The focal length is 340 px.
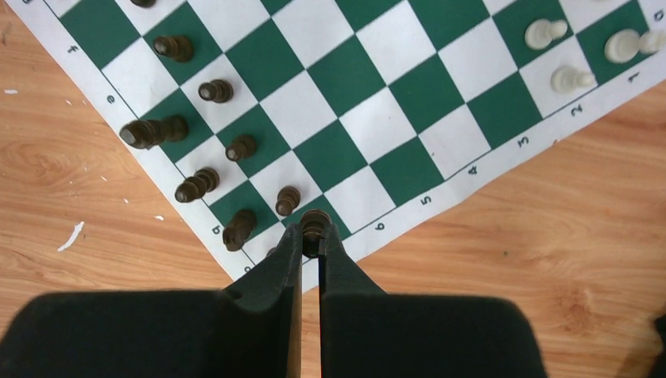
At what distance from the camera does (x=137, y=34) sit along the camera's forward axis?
21.2 centimetres

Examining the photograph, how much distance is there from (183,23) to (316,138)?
0.358 ft

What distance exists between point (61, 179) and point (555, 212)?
1.155 feet

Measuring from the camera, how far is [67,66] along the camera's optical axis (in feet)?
0.718

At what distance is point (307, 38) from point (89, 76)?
146mm

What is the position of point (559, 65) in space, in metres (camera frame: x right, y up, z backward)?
(0.141, 0.077, -0.213)

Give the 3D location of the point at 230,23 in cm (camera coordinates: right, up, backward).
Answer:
(-6.4, 10.3, -21.0)

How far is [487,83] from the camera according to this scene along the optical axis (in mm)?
217

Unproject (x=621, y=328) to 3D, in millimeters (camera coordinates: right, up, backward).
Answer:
(224, -108, -266)

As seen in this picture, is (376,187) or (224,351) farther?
(376,187)

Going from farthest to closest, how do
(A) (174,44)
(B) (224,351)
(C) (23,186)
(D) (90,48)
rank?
(C) (23,186) > (D) (90,48) > (A) (174,44) > (B) (224,351)

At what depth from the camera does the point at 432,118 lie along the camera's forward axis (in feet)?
0.734

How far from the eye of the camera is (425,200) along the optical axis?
0.239 m

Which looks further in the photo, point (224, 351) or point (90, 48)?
point (90, 48)

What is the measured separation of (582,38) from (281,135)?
7.74 inches

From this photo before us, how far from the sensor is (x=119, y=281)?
26.3 centimetres

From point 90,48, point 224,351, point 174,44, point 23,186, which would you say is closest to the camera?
point 224,351

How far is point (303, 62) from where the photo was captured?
0.215 metres

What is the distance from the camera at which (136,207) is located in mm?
246

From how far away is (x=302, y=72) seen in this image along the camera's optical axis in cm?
21.7

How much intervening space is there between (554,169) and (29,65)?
35.7 centimetres

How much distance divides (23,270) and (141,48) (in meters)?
0.200

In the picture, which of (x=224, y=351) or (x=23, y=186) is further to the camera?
(x=23, y=186)
